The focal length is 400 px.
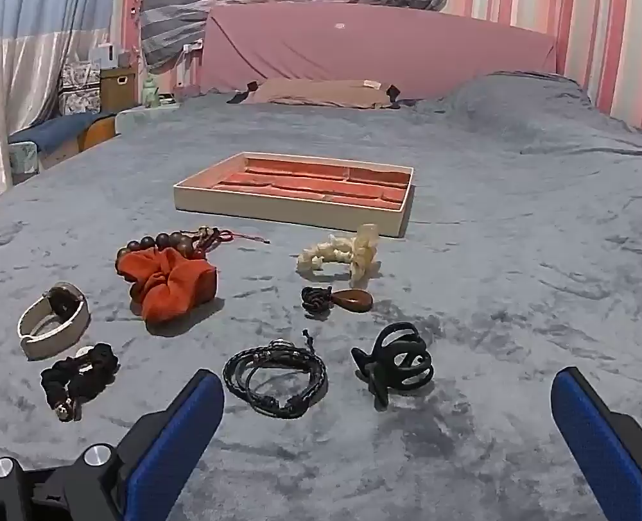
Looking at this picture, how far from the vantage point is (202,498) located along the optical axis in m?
0.186

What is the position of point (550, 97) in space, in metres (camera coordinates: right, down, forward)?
(1.016, -0.758, 1.476)

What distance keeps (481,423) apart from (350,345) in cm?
12.1

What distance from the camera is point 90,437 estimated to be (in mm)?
208

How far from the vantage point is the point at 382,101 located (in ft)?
5.857

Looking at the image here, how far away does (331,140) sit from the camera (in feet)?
3.320

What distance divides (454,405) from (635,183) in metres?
0.595

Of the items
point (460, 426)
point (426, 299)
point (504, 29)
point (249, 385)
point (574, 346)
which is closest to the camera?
point (460, 426)

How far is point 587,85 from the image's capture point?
1.523m

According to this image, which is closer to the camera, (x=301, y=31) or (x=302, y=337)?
(x=302, y=337)

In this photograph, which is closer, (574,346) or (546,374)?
(546,374)

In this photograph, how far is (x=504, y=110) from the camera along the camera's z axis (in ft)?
4.071

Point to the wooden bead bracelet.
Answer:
[159,243]

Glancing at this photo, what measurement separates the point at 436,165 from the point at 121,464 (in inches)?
33.63

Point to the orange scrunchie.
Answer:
(166, 285)

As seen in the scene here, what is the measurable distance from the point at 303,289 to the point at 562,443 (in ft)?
0.801

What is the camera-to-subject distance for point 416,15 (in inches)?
71.39

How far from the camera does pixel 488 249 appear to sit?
46.5 centimetres

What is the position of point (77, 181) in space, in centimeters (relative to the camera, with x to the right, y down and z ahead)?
(-51.1, -15.9, 70.0)
